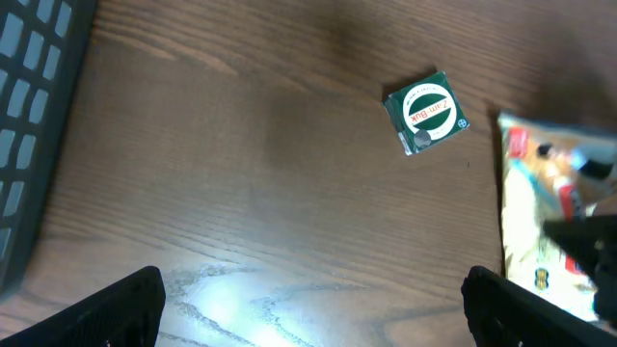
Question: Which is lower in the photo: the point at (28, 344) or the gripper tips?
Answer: the point at (28, 344)

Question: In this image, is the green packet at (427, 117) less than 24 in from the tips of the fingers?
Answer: yes

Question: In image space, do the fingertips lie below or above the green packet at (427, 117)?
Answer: below

